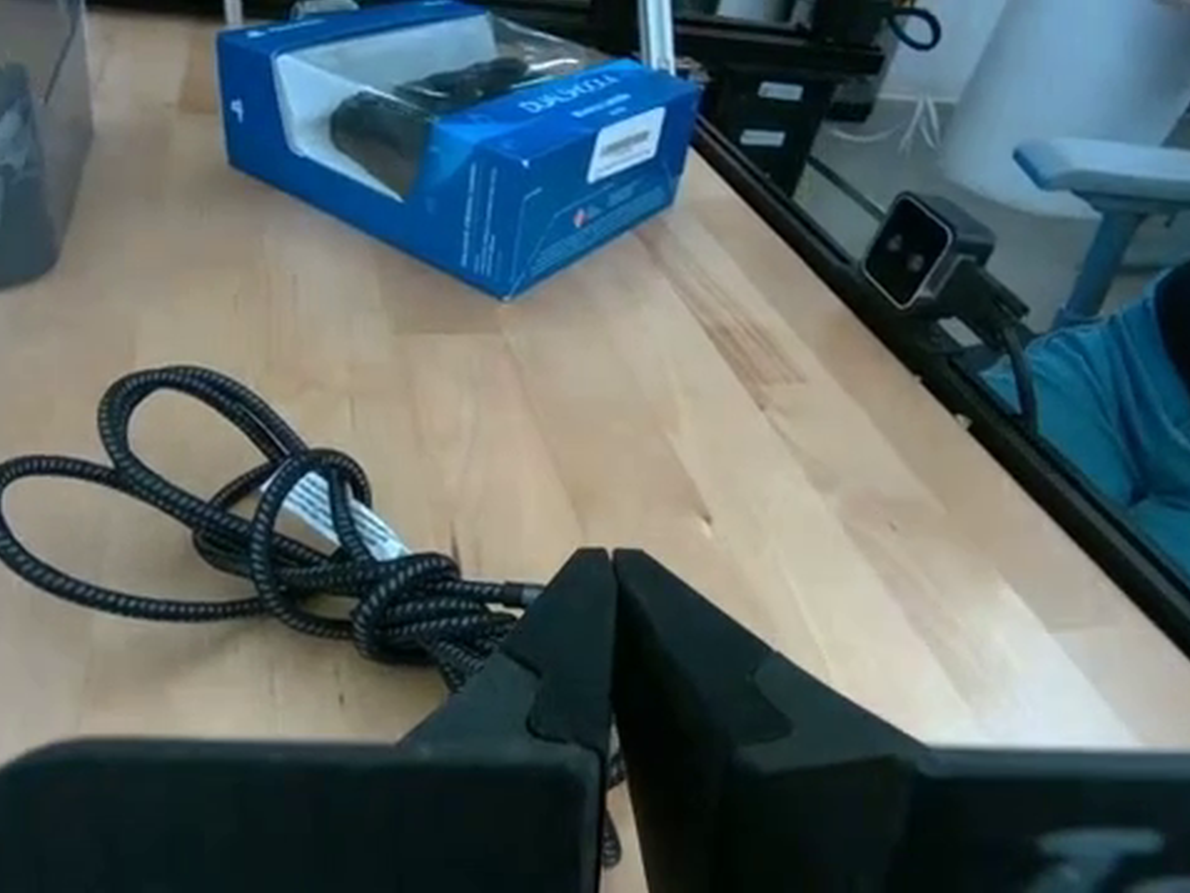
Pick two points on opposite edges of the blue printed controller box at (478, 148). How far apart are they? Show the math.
True size ≈ 24.0 cm
Opposite edges: (217, 59), (658, 211)
Apparent size = sqrt((658 - 217)^2 + (211 - 59)^2) = 466 px
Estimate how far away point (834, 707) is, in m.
0.063
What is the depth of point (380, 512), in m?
0.259
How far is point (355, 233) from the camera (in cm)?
39.5
